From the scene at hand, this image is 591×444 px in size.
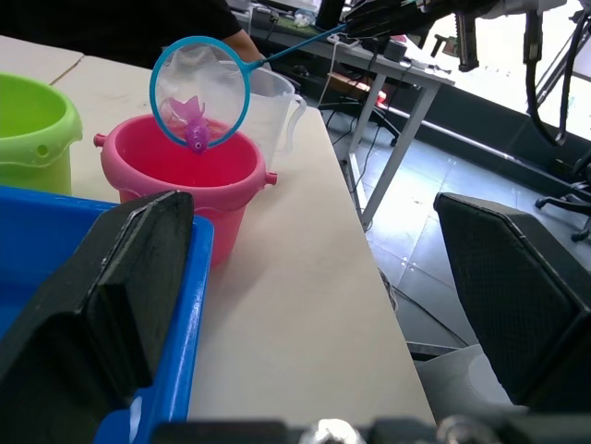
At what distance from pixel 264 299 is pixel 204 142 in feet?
0.43

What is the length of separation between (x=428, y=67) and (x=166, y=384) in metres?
1.12

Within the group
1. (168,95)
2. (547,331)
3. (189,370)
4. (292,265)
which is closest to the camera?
(547,331)

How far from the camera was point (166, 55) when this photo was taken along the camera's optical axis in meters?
0.23

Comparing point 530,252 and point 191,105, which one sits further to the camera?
point 191,105

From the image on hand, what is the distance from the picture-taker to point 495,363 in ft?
0.25

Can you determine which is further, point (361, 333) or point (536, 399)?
point (361, 333)

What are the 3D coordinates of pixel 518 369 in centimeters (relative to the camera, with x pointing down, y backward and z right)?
(2.8, -6.8, 4.2)

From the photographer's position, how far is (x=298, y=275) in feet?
1.08

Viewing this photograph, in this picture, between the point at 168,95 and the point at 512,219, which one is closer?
the point at 512,219

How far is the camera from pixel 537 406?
66 millimetres

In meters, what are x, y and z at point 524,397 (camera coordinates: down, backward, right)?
(0.033, -0.068, 0.043)

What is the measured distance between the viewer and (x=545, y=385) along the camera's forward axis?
2.50 inches

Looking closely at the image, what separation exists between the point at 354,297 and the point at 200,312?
175 millimetres

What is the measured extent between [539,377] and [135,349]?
0.07 meters

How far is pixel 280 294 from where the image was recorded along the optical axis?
30.4 centimetres

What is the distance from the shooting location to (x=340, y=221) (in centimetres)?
41.6

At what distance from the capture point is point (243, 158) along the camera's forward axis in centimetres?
28.5

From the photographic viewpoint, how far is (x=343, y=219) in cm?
42.0

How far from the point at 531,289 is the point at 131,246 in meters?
0.07

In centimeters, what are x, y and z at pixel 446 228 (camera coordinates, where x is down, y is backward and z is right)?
(0.2, -9.5, 3.9)

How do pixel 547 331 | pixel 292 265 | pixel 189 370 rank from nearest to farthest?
pixel 547 331, pixel 189 370, pixel 292 265

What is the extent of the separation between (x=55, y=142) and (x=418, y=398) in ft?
1.00
